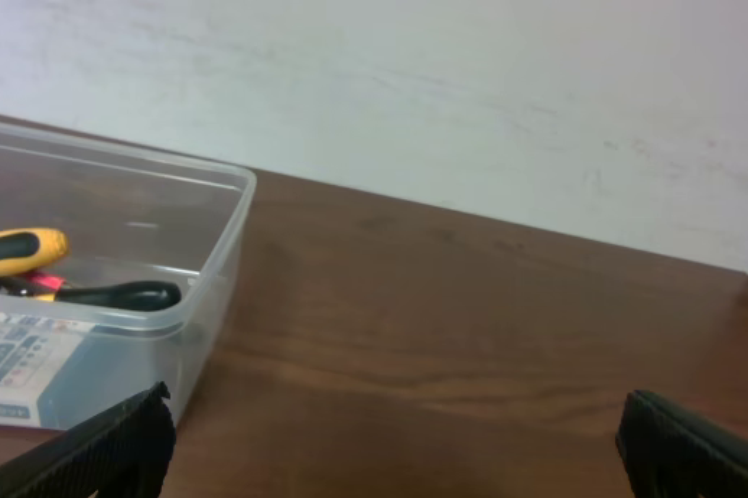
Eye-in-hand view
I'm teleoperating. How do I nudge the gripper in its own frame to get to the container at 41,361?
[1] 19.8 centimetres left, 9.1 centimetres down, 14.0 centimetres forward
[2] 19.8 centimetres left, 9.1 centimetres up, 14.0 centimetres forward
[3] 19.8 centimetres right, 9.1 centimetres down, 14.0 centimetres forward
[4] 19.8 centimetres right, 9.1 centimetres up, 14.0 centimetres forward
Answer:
[1] 19.8 centimetres left, 9.1 centimetres down, 14.0 centimetres forward
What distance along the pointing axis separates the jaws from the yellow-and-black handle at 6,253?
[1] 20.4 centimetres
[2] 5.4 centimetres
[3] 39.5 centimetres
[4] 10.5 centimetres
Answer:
[1] 20.4 centimetres
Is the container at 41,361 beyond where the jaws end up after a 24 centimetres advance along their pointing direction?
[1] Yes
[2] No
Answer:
[2] No
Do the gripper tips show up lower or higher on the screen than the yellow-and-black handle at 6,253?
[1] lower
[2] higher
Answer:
[1] lower
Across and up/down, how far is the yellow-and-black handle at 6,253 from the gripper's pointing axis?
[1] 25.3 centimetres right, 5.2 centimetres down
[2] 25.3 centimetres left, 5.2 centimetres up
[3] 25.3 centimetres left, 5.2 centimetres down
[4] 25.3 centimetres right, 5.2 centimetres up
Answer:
[3] 25.3 centimetres left, 5.2 centimetres down
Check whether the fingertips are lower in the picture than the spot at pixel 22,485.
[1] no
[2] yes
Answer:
[1] no
